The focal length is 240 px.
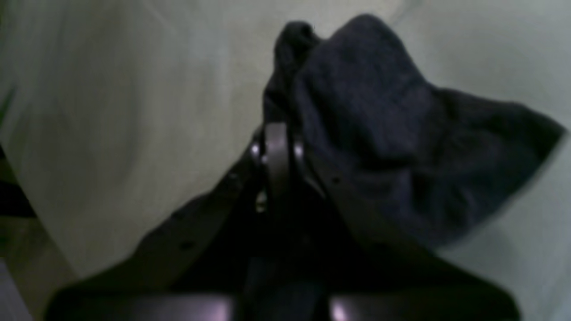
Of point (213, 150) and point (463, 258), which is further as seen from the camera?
point (213, 150)

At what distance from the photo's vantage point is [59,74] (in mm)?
251

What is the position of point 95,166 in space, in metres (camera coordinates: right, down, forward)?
(-0.177, 0.006, 0.225)

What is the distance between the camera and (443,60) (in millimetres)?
200

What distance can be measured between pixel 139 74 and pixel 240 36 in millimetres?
105

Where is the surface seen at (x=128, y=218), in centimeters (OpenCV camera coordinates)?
(-13.7, 5.0, 21.1)

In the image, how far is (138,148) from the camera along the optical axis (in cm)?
22.2

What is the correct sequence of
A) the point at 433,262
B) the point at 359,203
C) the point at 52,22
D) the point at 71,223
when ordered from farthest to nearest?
the point at 52,22 > the point at 71,223 > the point at 359,203 > the point at 433,262

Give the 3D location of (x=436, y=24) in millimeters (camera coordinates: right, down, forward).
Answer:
(128, -116, 207)

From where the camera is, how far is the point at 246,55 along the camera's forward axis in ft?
0.74

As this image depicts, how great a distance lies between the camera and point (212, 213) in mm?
70

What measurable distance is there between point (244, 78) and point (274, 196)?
15.4 centimetres

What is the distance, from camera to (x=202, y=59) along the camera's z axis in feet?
0.76

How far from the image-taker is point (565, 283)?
0.510 ft

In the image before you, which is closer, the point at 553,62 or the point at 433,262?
the point at 433,262

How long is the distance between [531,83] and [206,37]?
27.8 centimetres

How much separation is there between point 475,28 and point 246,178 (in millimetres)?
237

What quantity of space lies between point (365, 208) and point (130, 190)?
216 millimetres

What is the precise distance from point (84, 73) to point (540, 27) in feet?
1.36

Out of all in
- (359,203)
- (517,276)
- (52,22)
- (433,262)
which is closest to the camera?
(433,262)

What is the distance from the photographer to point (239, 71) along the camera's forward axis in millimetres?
223

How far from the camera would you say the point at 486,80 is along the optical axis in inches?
7.57

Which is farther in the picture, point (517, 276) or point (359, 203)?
point (517, 276)
